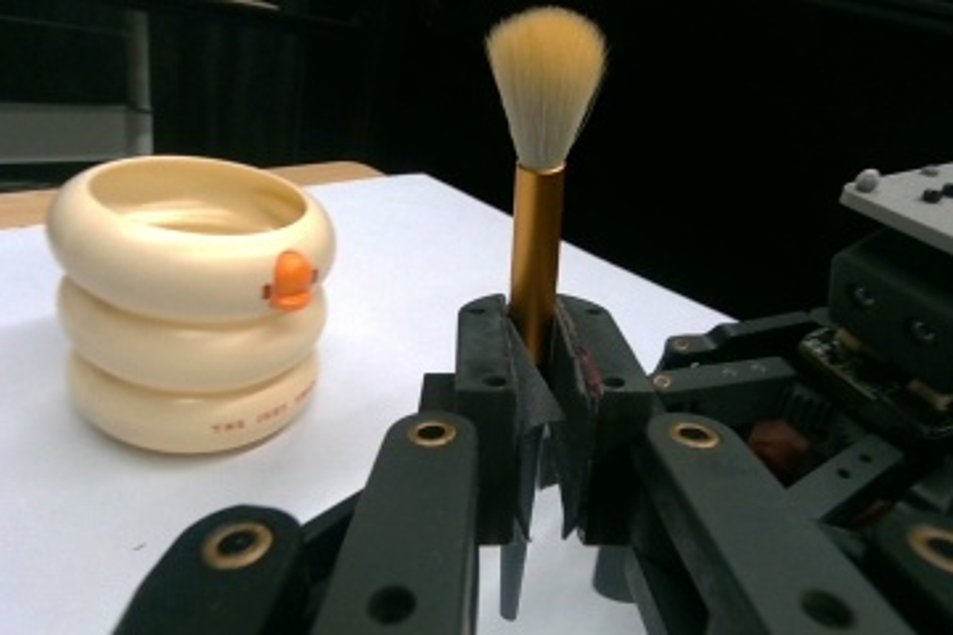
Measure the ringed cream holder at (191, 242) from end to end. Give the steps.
Real span ≈ 12.7 cm
Opposite edges: (191, 157), (191, 451)
Apparent span = 451 - 157 = 294 px
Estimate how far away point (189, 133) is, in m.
1.957
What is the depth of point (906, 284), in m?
0.152
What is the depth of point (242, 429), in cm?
23.3
